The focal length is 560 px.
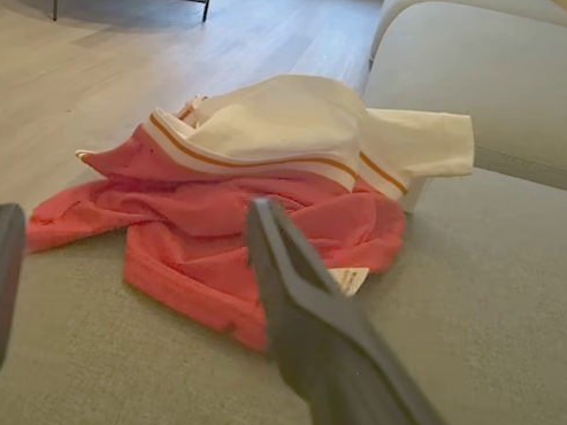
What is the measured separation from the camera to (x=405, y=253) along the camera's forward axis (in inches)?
15.93

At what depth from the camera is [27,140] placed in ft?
3.882

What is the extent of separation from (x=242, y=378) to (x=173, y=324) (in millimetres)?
46

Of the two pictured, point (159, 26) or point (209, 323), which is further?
point (159, 26)

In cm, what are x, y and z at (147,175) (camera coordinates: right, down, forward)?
(-8.6, -2.4, 35.7)

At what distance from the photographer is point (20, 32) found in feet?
5.967

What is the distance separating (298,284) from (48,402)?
21.1cm

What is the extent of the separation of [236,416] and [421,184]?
0.773ft

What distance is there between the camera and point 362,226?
372 millimetres

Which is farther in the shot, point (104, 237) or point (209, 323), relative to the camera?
point (104, 237)

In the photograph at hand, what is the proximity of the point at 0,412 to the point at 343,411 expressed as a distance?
22.7 centimetres

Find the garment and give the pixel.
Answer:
(246, 215)

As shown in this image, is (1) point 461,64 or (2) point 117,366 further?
(1) point 461,64

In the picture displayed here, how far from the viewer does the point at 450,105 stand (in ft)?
2.717

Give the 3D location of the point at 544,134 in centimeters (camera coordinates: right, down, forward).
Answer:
(31.9, -10.0, 79.9)

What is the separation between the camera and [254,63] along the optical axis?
6.760ft

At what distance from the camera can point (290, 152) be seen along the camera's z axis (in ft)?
1.216

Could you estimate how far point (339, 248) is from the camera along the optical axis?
0.362m
